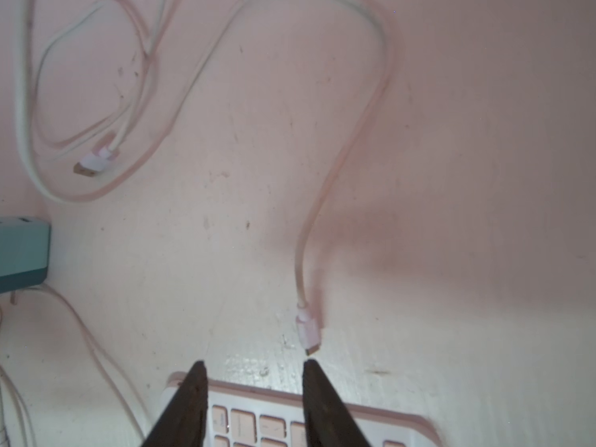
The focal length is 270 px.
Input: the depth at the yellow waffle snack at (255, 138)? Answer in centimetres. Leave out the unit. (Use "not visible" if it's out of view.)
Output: not visible
Input: What distance separates the teal charger from the camera? Answer in centimetres. Leave out the unit. (Use "not visible" if it's out of view.)
Output: 14.9
Input: Give a pixel on a USB plug, and its distance along the optical axis in centimetres. (Use "not visible" if it's out of view.)
Output: (90, 166), 15.8 centimeters
